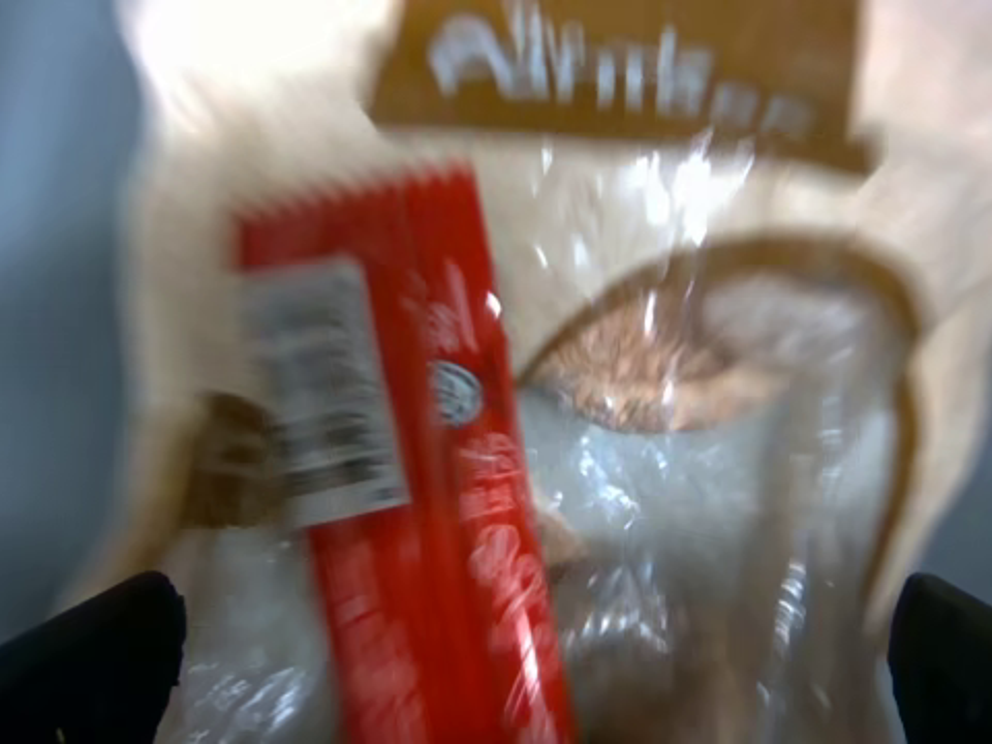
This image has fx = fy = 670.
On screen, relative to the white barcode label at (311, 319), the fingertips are lower.
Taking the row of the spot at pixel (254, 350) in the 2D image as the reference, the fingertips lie below it.
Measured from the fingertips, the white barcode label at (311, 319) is 50 mm away.
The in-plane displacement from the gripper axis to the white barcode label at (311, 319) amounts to 27 mm left and 41 mm up.
